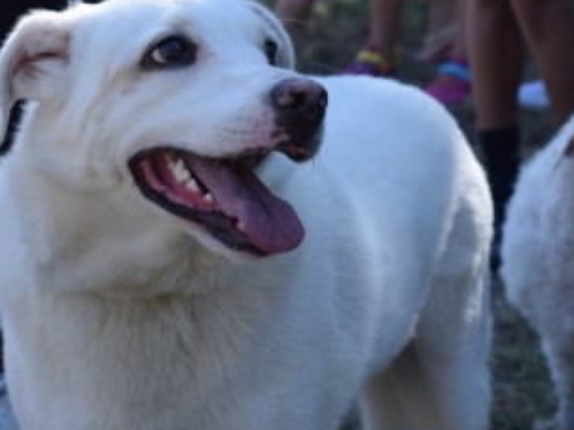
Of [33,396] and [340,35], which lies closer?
[33,396]

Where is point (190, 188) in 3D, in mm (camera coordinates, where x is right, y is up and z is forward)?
(-138, 38, 2305)

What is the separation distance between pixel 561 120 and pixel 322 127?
2.82m

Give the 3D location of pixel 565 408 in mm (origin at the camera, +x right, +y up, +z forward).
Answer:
(664, -461, 3933)

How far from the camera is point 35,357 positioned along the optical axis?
2508mm

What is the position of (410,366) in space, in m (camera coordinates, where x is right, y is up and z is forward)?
(0.23, -0.29, 3.12)

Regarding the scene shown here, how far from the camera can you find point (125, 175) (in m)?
2.33

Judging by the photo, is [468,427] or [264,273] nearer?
[264,273]

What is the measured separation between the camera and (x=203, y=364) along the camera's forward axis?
96.1 inches

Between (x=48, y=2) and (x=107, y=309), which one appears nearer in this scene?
(x=107, y=309)

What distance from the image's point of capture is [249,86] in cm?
224

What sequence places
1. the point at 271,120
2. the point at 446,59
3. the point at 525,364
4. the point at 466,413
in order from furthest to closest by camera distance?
the point at 446,59, the point at 525,364, the point at 466,413, the point at 271,120

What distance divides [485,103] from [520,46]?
8.1 inches

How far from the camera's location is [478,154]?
223 inches

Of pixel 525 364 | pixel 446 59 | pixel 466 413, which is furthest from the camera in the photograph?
pixel 446 59

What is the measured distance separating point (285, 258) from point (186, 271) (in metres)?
0.17

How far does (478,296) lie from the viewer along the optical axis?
3.12m

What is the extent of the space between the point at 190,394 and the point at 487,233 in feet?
3.06

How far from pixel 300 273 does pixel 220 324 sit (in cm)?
16

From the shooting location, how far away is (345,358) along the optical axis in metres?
2.59

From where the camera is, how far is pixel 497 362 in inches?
172

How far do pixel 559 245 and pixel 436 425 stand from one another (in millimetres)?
1063

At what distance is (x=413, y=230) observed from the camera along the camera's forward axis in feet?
9.35
